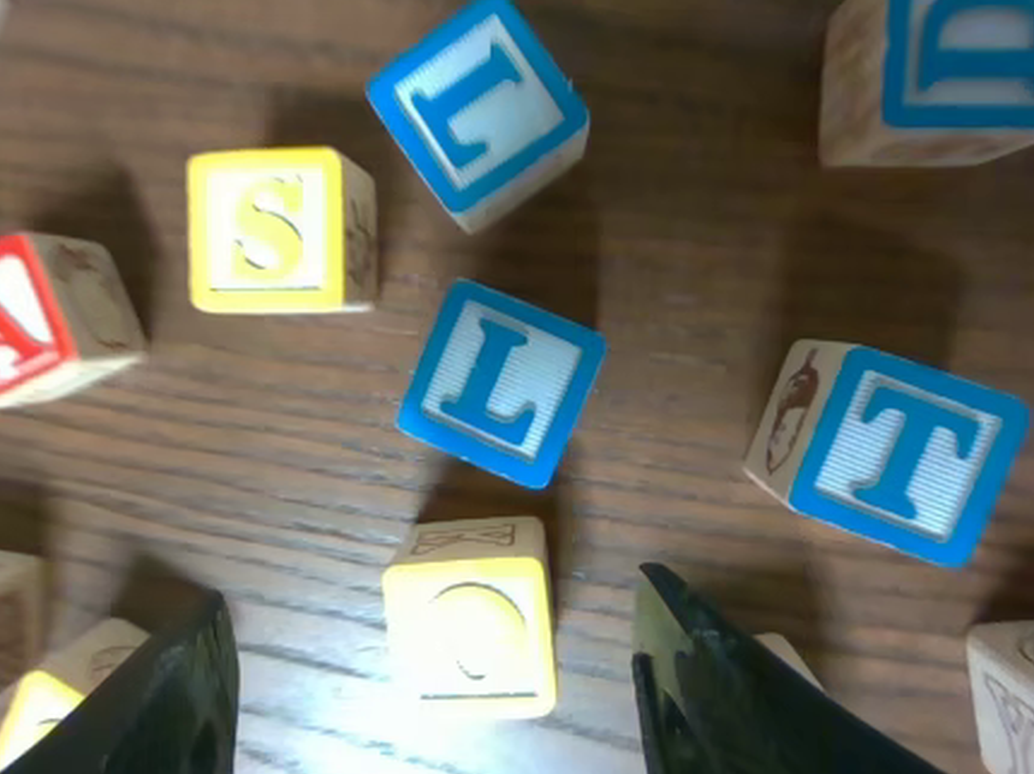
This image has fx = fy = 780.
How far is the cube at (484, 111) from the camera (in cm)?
13.8
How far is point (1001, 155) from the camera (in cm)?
15.1
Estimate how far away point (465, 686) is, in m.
0.143
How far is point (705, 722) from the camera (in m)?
0.069
